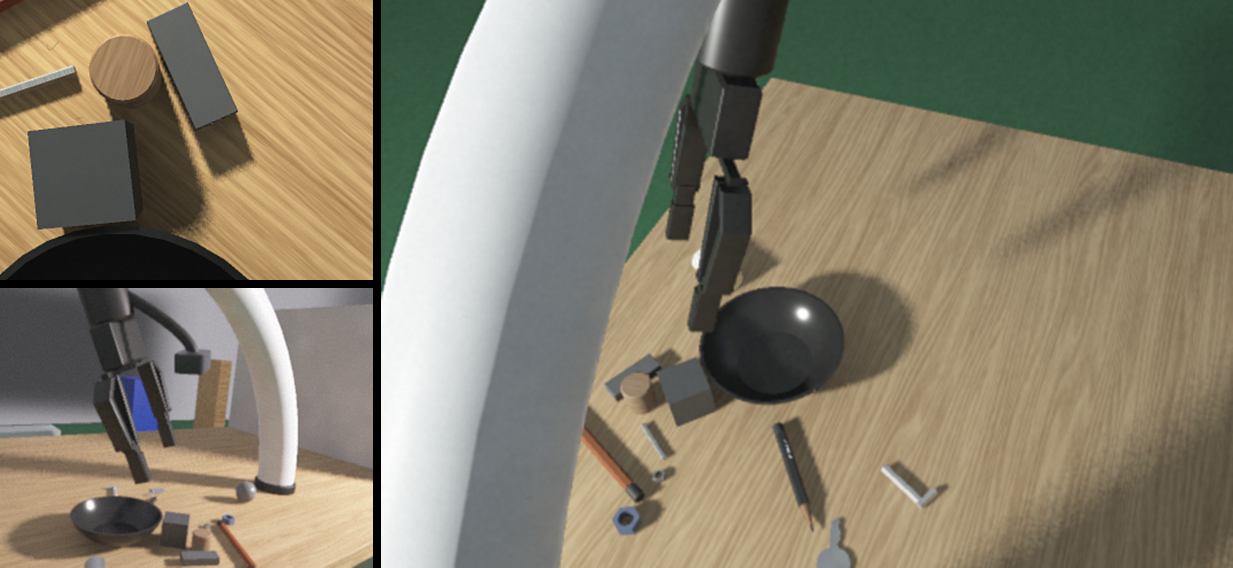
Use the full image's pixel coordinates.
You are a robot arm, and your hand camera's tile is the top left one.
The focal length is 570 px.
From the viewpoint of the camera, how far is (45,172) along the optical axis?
0.207m

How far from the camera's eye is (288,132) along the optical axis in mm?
244

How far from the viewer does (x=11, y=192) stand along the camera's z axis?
0.799 ft

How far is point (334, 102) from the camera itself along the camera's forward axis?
0.802 feet

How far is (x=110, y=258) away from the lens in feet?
0.747

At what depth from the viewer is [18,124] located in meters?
0.244

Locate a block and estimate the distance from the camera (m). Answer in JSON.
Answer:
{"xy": [85, 175], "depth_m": 0.207}

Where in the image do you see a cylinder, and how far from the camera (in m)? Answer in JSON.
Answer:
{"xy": [125, 70], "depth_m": 0.215}

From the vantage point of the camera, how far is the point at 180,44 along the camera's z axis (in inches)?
9.21

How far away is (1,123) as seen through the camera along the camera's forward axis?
0.244 m
